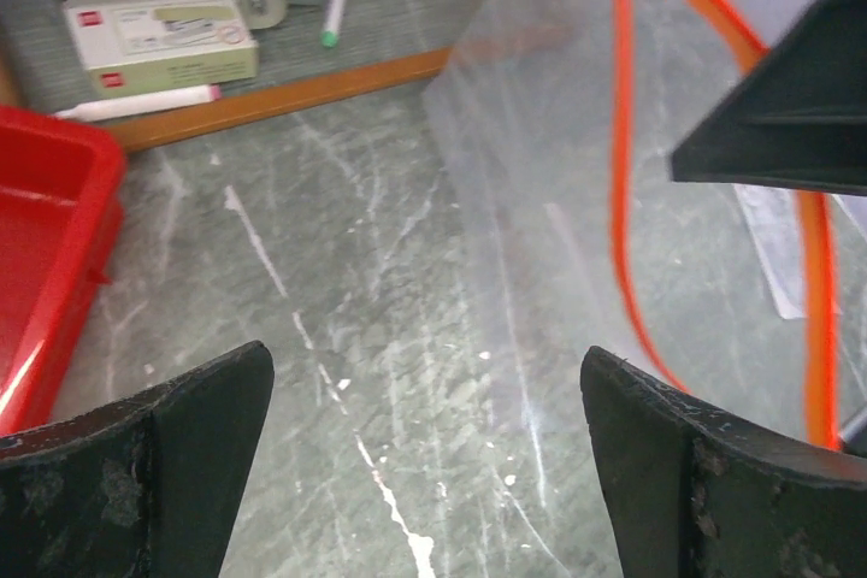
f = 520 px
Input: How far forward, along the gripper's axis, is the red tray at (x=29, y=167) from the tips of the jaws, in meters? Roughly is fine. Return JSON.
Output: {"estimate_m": 0.18}
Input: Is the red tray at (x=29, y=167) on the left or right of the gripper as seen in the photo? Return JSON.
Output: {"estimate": "left"}
